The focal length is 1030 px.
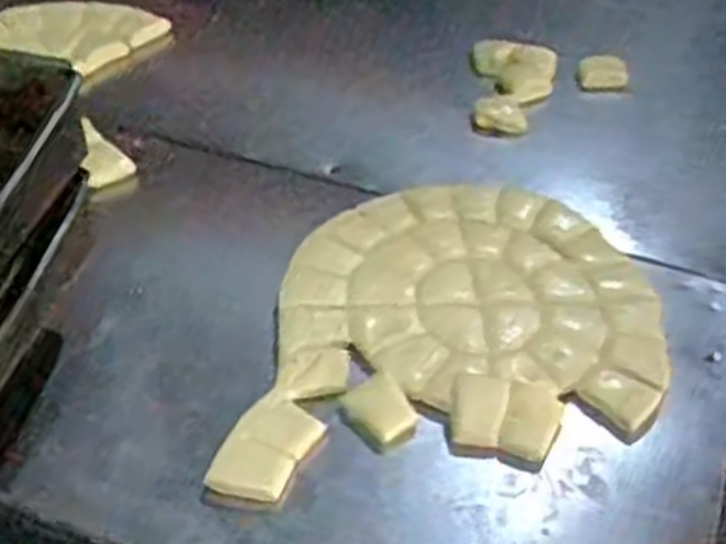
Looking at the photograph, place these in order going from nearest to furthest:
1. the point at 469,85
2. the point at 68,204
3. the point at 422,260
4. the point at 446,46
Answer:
the point at 68,204, the point at 422,260, the point at 469,85, the point at 446,46

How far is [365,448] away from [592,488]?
16.6 centimetres

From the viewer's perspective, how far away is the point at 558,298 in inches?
33.44

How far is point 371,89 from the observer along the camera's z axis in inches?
43.34

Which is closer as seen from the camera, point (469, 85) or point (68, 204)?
point (68, 204)

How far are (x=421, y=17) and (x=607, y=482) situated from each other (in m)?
0.613

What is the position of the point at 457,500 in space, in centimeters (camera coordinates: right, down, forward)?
(6.6, 16.0, 71.4)

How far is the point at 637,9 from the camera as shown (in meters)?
1.007

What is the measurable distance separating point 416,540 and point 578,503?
0.393 ft

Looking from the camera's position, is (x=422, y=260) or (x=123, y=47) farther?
(x=123, y=47)

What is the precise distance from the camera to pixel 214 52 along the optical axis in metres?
1.196

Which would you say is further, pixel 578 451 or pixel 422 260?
pixel 422 260

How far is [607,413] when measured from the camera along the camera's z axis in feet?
2.501

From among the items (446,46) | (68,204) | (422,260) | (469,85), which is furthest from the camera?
(446,46)

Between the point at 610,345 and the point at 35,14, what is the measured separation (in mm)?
695

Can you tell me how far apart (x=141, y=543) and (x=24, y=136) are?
29.4 centimetres

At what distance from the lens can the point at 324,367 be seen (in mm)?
783

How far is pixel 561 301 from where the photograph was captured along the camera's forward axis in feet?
2.780

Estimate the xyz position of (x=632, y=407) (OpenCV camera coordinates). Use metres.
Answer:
(0.203, 0.101, 0.765)

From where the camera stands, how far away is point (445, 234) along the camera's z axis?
35.05 inches

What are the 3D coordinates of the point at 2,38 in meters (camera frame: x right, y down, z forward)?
(-0.371, -0.240, 1.102)

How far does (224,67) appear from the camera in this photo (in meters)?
1.213

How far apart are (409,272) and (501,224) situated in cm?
10.7
